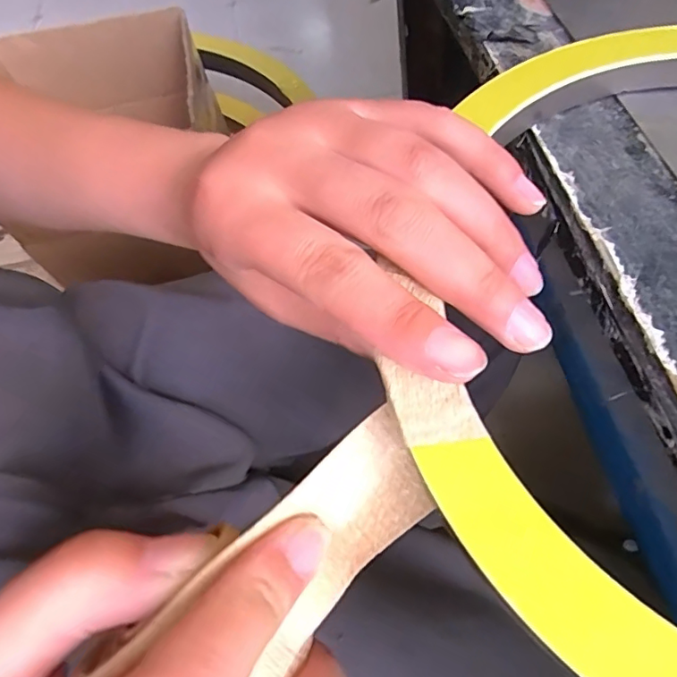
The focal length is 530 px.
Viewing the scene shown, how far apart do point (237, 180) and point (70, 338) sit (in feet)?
0.798

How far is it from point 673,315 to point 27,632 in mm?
177

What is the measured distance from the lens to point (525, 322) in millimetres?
140

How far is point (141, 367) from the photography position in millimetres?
369

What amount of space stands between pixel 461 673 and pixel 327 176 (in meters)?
0.264

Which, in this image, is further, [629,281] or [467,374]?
[629,281]

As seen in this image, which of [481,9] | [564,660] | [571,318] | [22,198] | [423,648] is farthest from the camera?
[571,318]

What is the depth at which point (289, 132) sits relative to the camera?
0.505 ft

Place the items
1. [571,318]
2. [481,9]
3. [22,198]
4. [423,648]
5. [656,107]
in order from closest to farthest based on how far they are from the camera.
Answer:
[656,107] → [481,9] → [22,198] → [423,648] → [571,318]

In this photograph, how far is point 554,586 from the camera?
4.31 inches

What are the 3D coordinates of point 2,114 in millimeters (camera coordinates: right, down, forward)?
(-158, -109, 265)

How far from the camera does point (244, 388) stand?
381 mm

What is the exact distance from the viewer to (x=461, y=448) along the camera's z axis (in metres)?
0.124

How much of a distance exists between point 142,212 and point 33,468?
0.136m

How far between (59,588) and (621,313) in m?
0.157

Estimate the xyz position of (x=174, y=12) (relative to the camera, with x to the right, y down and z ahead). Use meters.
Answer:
(-0.244, -0.491, 0.780)

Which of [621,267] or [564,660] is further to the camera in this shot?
[621,267]

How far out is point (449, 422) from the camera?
0.127 m

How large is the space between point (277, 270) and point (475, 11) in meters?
0.173

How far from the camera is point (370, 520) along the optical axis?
14.3 cm

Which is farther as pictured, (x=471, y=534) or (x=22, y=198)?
(x=22, y=198)

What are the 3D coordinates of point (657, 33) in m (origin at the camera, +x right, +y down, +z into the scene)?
(0.122, -0.117, 0.176)

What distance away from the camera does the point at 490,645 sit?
0.981 feet
